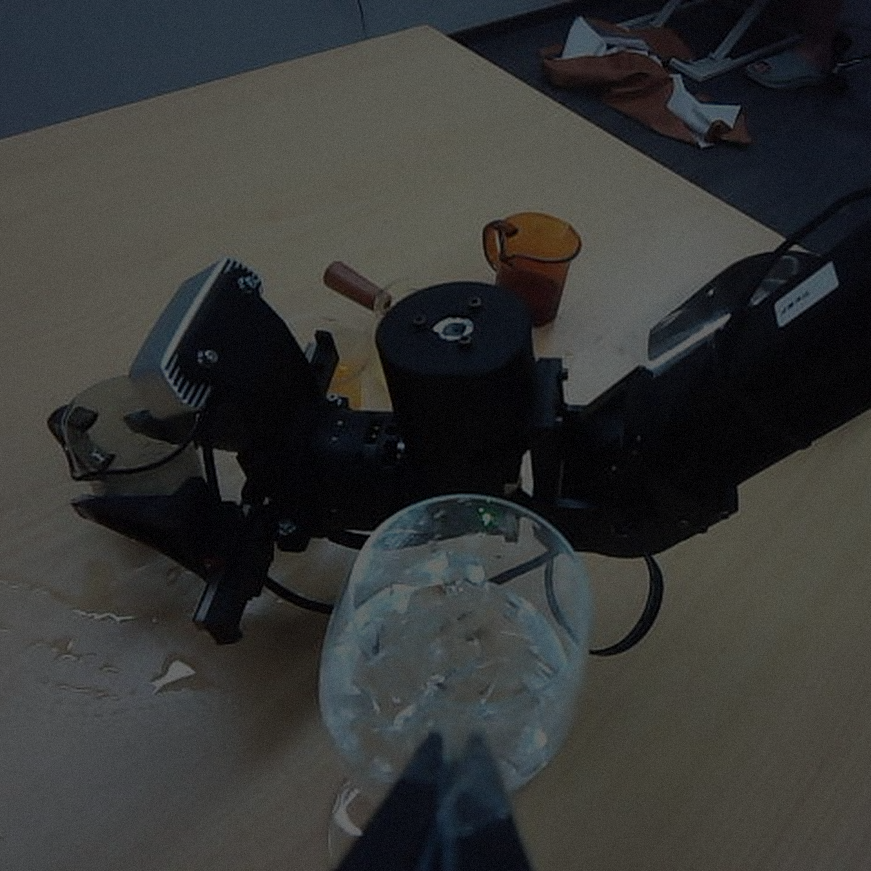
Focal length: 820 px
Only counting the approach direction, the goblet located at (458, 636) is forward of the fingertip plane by 113 millimeters.
